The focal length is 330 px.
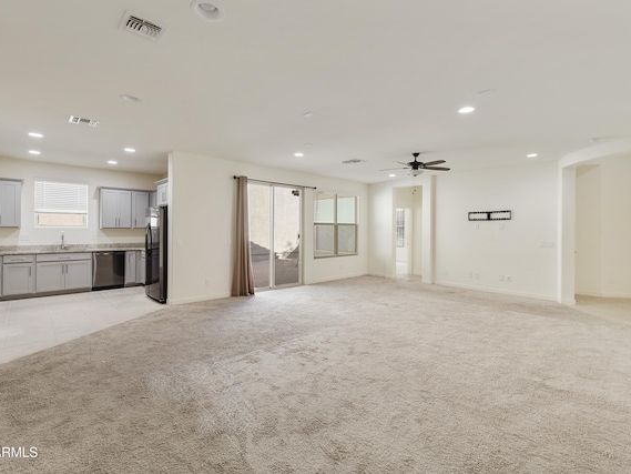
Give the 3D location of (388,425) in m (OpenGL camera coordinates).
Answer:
(0.49, -1.26, -2.20)

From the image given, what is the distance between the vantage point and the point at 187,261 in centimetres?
586

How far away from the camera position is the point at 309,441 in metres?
2.03

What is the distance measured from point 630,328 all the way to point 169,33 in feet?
20.6

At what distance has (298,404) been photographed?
2.45 metres

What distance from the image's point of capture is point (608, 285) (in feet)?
21.8

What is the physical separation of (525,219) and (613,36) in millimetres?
4980

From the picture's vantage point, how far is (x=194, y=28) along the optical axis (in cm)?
222

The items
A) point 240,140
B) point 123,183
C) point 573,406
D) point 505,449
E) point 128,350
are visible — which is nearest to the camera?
point 505,449

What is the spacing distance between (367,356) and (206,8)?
3.20 meters

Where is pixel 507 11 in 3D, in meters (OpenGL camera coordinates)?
(1.18, 1.39, -2.04)

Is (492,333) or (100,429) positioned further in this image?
(492,333)

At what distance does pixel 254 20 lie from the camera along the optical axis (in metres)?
2.14

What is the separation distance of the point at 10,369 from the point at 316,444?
3023 millimetres

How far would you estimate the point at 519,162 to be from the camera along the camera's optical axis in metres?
6.56

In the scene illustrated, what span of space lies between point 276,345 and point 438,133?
3.53 meters

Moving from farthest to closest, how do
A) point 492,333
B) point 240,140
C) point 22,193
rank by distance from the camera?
point 22,193
point 240,140
point 492,333

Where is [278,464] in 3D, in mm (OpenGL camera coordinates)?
(-203, -1256, -1818)

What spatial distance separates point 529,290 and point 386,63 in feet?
19.5

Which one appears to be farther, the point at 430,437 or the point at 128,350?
the point at 128,350

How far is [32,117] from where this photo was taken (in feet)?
12.9

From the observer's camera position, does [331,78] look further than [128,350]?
No

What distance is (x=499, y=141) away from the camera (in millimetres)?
4990
